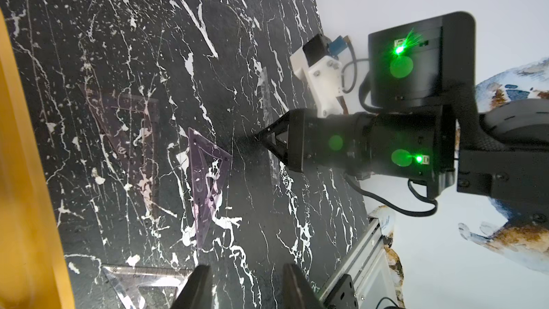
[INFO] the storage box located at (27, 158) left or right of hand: left
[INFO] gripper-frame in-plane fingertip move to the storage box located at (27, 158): 119 millimeters to the left; 27 millimeters up
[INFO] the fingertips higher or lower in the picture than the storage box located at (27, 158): lower
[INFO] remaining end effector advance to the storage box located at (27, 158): 45 millimeters
